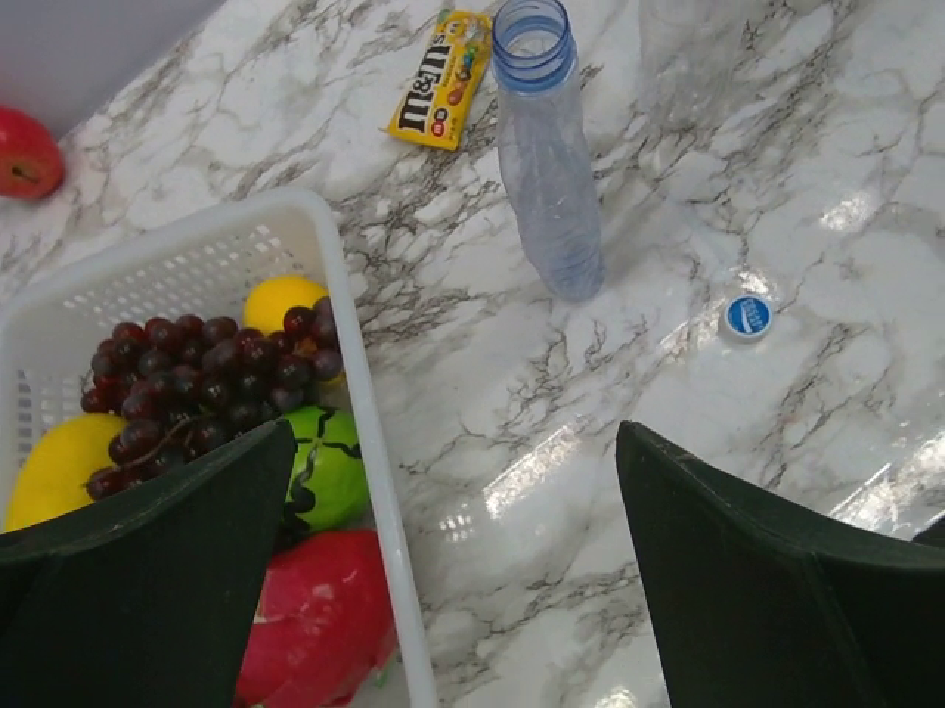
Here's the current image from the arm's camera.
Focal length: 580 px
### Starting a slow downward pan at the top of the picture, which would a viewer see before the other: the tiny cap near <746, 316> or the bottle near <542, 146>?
The bottle.

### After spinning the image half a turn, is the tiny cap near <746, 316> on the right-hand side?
No.

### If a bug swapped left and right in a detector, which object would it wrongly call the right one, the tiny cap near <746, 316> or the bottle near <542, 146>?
The bottle.

